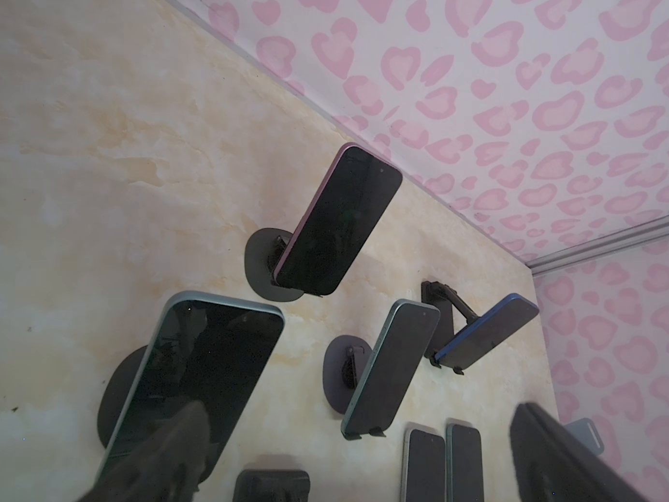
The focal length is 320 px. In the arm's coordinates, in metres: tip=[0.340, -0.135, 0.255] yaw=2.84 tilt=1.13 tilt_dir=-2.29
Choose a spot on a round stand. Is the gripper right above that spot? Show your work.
Round stand: pixel (263, 243)
Where the gripper would land: (154, 429)
Gap right in the image ≈ 0.064 m
Gap up in the image ≈ 0.174 m
Image right, in the arm's axes = (cos(yaw), sin(yaw)) = (cos(2.84), sin(2.84)) = (-0.955, 0.297)
Image up, in the arm's axes = (-sin(yaw), cos(yaw)) = (-0.297, -0.955)
Move = gap right · image right + gap up · image up = 0.064 · (-0.955, 0.297) + 0.174 · (-0.297, -0.955) = (-0.113, -0.147) m
New position = tip + move = (0.340, -0.135) + (-0.113, -0.147) = (0.227, -0.282) m
Distance to move = √((-0.113)² + (-0.147)²) = 0.185 m
Lined up (within 0.02 m)? 0.185 ≥ 0.02, so no
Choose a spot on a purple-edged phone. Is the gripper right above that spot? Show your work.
Purple-edged phone: pixel (353, 196)
Where the gripper would land: (154, 429)
Gap right in the image ≈ 0.086 m
Gap up in the image ≈ 0.171 m
Image right, in the arm's axes = (cos(yaw), sin(yaw)) = (cos(2.84), sin(2.84)) = (-0.955, 0.297)
Image up, in the arm's axes = (-sin(yaw), cos(yaw)) = (-0.297, -0.955)
Move = gap right · image right + gap up · image up = 0.086 · (-0.955, 0.297) + 0.171 · (-0.297, -0.955) = (-0.133, -0.138) m
New position = tip + move = (0.340, -0.135) + (-0.133, -0.138) = (0.207, -0.273) m
Distance to move = √((-0.133)² + (-0.138)²) = 0.192 m
Lined up (within 0.02 m)? 0.192 ≥ 0.02, so no
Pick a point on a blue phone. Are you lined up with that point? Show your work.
Blue phone: pixel (514, 311)
Where the gripper would land: (154, 429)
Gap right in the image ≈ 0.359 m
Gap up in the image ≈ 0.121 m
Image right, in the arm's axes = (cos(yaw), sin(yaw)) = (cos(2.84), sin(2.84)) = (-0.955, 0.297)
Image up, in the arm's axes = (-sin(yaw), cos(yaw)) = (-0.297, -0.955)
Move = gap right · image right + gap up · image up = 0.359 · (-0.955, 0.297) + 0.121 · (-0.297, -0.955) = (-0.379, -0.009) m
New position = tip + move = (0.340, -0.135) + (-0.379, -0.009) = (-0.039, -0.144) m
Distance to move = √((-0.379)² + (-0.009)²) = 0.379 m
Lined up (within 0.02 m)? 0.379 ≥ 0.02, so no
